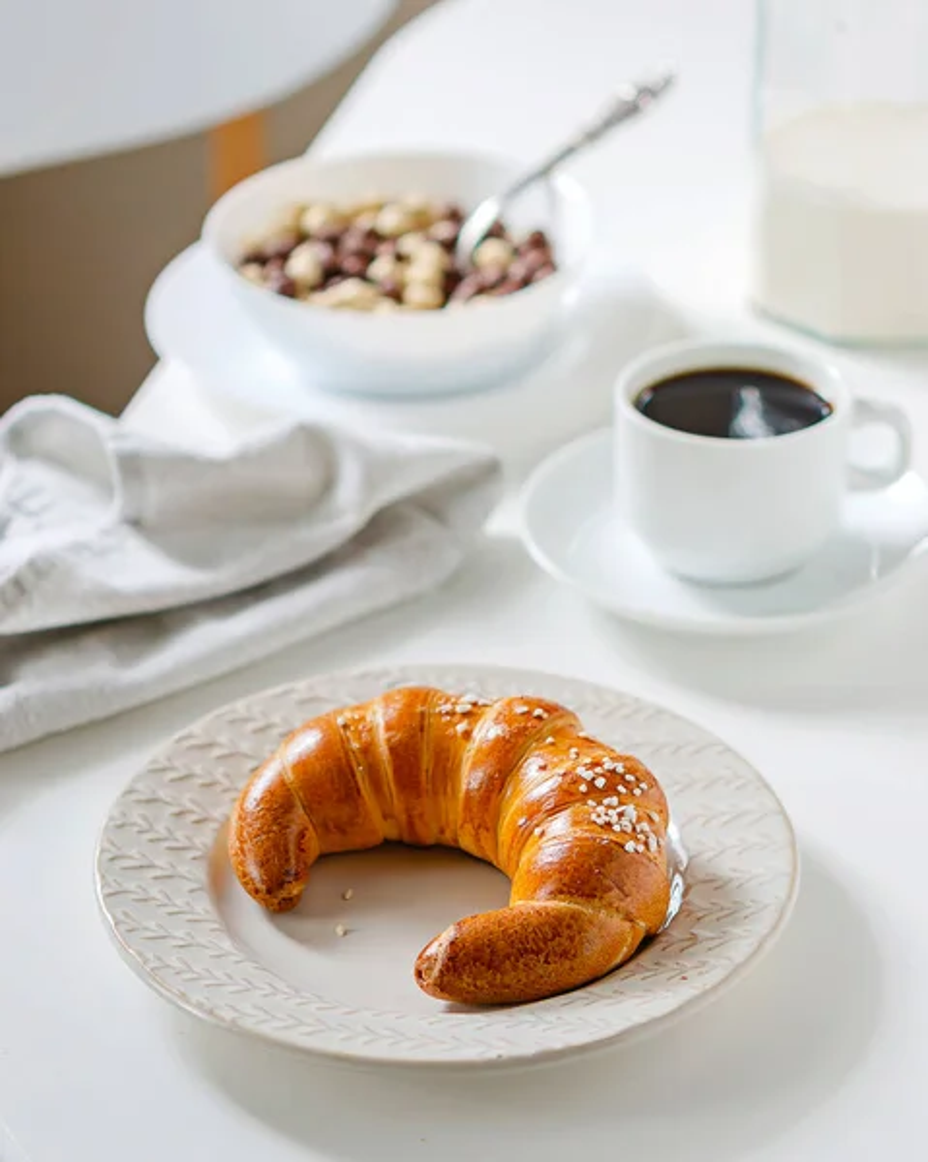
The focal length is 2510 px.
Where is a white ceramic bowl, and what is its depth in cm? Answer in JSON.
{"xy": [407, 336], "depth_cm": 96.2}
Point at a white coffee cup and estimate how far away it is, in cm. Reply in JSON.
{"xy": [742, 477], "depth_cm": 83.9}
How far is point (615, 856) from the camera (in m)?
0.699
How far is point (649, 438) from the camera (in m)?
0.846
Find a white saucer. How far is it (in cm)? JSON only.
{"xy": [475, 415], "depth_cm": 97.7}
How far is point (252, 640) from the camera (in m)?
0.848
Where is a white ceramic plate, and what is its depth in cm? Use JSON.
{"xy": [423, 893], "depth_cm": 73.7}
